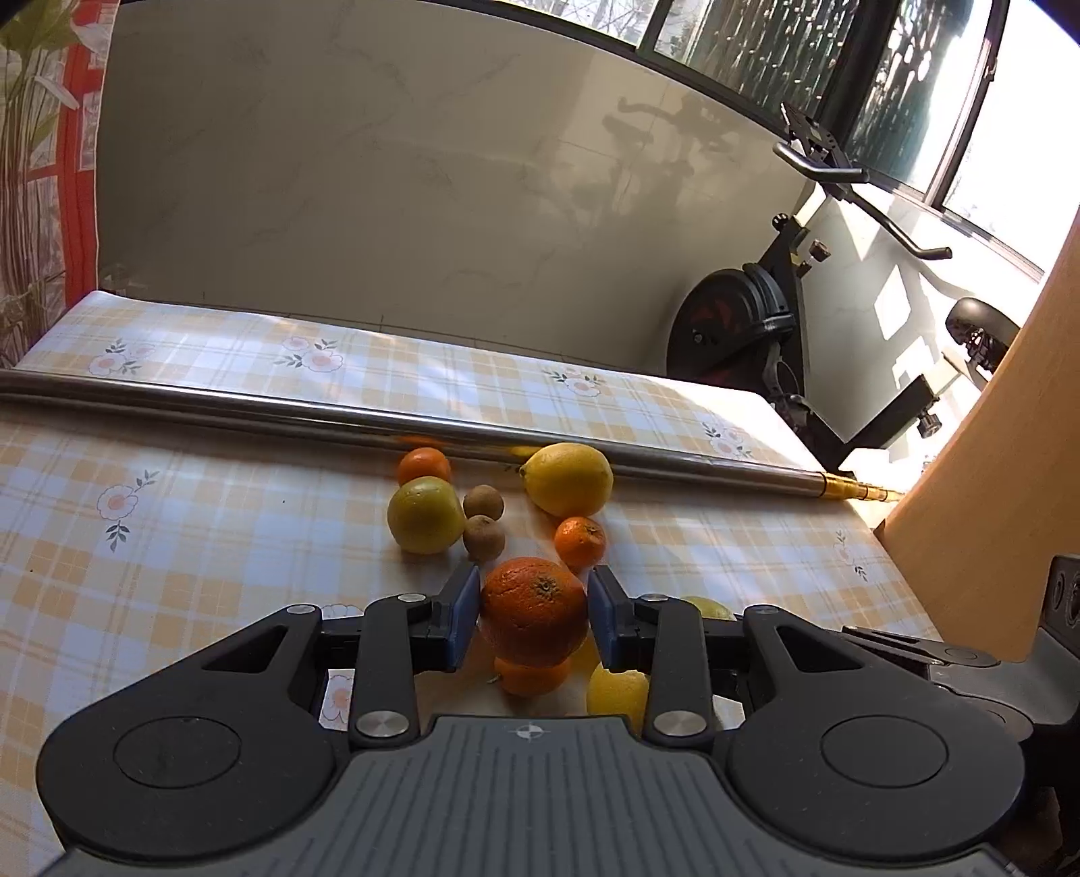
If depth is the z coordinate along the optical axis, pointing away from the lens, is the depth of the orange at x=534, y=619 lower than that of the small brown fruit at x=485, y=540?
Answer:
yes
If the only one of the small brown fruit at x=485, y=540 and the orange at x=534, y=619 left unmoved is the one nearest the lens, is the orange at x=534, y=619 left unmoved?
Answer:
yes
